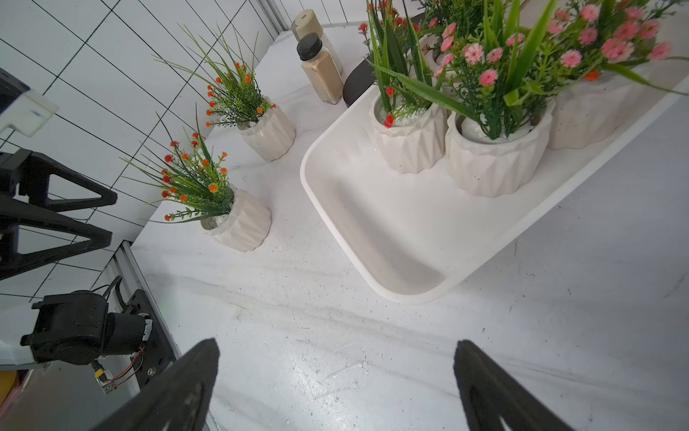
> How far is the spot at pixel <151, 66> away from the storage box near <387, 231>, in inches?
Around 26.7 in, point to point.
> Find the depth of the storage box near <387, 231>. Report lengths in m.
That's 0.323 m.
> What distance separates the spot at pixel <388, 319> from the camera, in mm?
Maybe 281 mm.
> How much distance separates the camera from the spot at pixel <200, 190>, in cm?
I'd estimate 33.8 cm.
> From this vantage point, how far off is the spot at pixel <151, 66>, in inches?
The spot at pixel <151, 66> sits about 23.0 in away.
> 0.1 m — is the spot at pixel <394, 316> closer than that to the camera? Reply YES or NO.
NO
